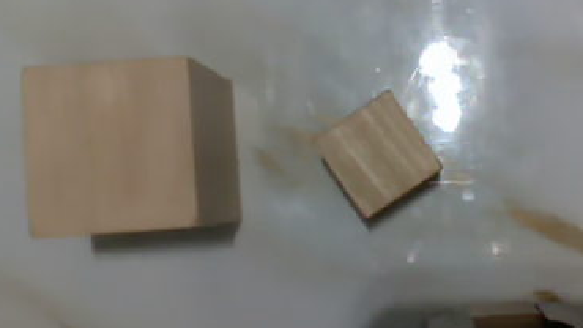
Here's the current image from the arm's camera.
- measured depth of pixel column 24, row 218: 0.263m
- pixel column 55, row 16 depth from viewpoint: 0.267m
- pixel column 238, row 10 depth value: 0.257m
